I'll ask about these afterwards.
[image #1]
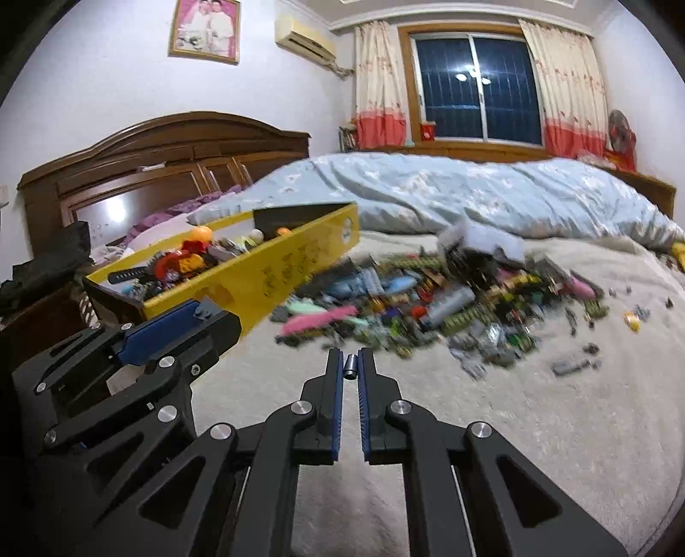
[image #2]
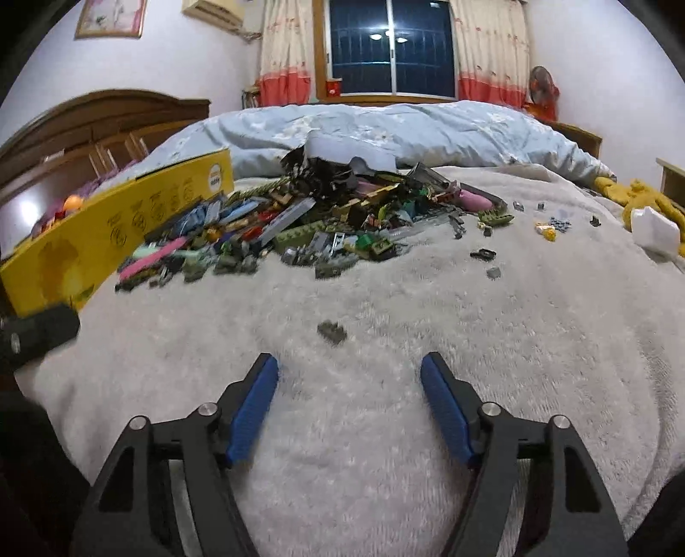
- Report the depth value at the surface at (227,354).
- Approx. 0.4 ft
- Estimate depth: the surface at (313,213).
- Approx. 0.8 ft
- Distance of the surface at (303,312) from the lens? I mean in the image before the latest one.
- Approx. 1.0 ft
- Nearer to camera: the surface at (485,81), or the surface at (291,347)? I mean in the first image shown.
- The surface at (291,347)
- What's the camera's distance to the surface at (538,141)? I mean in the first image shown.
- Approx. 6.2 ft
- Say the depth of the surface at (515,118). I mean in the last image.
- Approx. 1.9 ft
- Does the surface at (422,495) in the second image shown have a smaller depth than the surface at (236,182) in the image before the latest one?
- Yes
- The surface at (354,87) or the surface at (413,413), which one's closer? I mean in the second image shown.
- The surface at (413,413)
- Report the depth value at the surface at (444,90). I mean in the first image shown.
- Approx. 7.0 ft
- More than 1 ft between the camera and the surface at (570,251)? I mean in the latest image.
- No
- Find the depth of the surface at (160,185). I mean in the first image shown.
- Approx. 3.0 ft
